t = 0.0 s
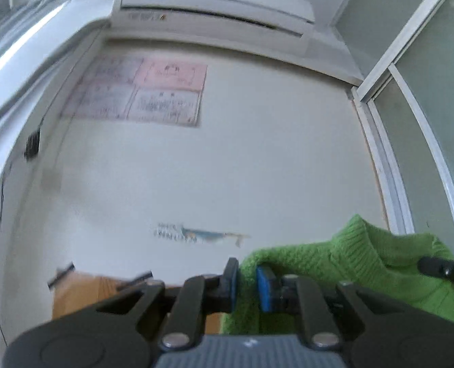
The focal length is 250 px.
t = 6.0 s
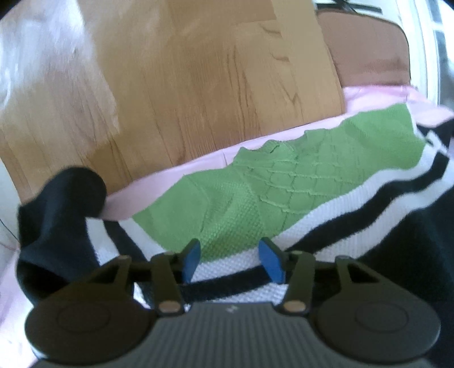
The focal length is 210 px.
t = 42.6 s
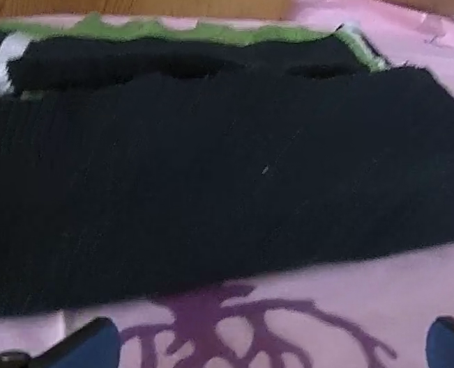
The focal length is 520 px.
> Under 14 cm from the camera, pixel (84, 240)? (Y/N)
N
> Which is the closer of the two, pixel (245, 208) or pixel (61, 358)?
Pixel (61, 358)
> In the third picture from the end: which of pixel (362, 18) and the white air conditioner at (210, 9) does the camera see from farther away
Pixel (362, 18)
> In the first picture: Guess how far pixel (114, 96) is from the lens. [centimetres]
92.4 cm
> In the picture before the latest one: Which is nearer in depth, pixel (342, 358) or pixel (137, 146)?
Pixel (342, 358)
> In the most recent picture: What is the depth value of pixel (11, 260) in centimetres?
16.1 cm
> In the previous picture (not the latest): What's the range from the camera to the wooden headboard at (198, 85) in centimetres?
32.5 cm
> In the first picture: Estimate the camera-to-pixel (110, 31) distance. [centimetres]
114.0 cm
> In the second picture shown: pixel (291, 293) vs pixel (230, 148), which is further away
Pixel (230, 148)
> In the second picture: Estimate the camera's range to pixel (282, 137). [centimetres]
34.5 cm
